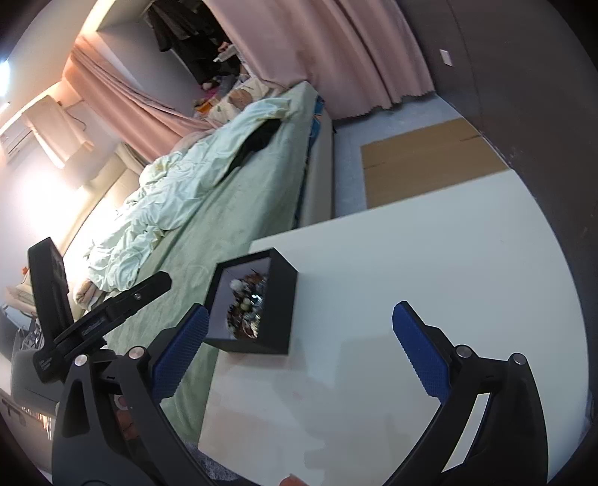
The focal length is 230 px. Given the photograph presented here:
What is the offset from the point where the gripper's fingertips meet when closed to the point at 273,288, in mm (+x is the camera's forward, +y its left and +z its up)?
(123, 30, -17)

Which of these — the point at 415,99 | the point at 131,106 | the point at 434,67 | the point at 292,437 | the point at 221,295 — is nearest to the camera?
the point at 292,437

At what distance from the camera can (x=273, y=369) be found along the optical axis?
0.785ft

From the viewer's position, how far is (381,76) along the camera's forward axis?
116.9cm

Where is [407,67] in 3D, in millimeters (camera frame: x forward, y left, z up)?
(1059, -699, 1118)

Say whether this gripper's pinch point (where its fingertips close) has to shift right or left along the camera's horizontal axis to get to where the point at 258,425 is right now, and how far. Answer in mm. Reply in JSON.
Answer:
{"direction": "left", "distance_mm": 49}

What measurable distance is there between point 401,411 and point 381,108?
182.1 centimetres

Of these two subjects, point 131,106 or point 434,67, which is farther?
point 131,106

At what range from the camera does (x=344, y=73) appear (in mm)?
1195

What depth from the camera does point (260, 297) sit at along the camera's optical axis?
0.911ft

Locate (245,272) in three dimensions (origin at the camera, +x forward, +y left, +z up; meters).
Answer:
(0.319, 0.077, -0.047)

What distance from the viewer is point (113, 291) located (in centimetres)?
87.2

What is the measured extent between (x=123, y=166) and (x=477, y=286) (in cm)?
280.3

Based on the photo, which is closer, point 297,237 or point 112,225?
point 297,237

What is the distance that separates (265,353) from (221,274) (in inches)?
5.18

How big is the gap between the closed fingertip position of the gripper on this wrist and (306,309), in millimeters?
150

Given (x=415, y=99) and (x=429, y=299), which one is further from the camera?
(x=415, y=99)

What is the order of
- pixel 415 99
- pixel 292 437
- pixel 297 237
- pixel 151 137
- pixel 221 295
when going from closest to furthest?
1. pixel 292 437
2. pixel 221 295
3. pixel 297 237
4. pixel 415 99
5. pixel 151 137

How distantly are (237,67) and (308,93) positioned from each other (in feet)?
5.635

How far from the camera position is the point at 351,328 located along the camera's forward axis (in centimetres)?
22.5

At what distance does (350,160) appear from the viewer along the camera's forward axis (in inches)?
49.19

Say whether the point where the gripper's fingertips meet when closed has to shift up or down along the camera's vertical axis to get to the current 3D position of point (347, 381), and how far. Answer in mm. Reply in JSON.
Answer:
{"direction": "down", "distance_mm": 102}

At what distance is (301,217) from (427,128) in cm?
100.0

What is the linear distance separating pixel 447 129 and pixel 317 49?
92.7cm

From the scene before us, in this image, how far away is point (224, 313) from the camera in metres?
0.299

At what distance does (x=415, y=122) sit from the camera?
1.150 metres

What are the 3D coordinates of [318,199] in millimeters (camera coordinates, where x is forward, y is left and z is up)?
(806, -66, 144)
